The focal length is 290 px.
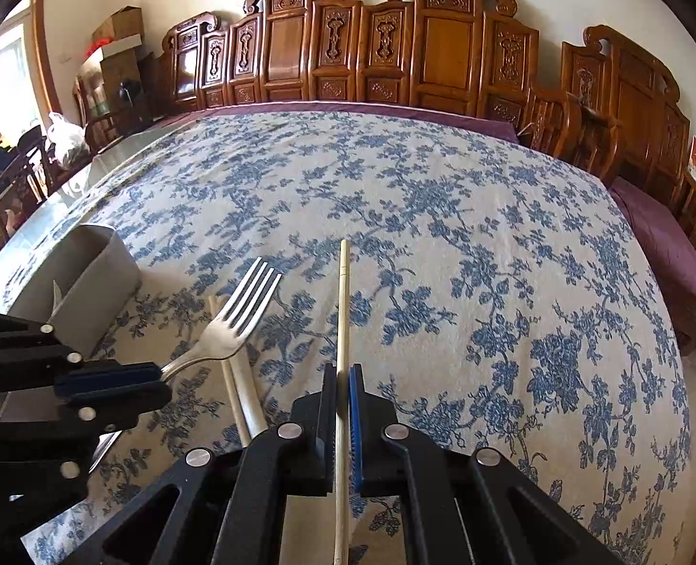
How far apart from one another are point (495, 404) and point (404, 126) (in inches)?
18.69

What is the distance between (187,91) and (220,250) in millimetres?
1741

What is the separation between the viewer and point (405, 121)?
19.17 inches

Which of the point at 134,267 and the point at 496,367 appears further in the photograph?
the point at 134,267

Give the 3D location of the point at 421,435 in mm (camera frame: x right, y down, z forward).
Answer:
(21, 44, 74)

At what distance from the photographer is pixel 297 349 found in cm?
17.7

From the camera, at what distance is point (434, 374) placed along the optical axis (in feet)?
0.53

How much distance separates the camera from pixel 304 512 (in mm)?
111

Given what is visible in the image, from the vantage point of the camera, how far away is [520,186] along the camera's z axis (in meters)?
0.32

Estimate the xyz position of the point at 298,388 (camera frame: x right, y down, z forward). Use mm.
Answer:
(-29, 61, 159)

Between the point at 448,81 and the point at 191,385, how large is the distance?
47.44 inches

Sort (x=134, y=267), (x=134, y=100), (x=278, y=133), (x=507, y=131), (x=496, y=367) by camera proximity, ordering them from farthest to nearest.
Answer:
(x=134, y=100), (x=507, y=131), (x=278, y=133), (x=134, y=267), (x=496, y=367)

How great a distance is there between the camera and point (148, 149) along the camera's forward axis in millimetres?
510

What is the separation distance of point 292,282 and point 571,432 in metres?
0.22

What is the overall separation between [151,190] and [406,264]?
378 millimetres

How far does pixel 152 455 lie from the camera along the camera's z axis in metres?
0.12

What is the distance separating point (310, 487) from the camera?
0.203ft

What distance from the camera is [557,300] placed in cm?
19.6

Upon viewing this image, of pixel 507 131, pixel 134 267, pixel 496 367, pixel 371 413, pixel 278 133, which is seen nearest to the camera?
pixel 371 413

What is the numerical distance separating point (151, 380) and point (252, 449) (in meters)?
0.09

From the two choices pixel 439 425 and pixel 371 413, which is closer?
pixel 371 413

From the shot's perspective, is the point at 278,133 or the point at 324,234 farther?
the point at 278,133

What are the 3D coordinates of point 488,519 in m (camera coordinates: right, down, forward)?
(0.032, 0.053, 0.044)
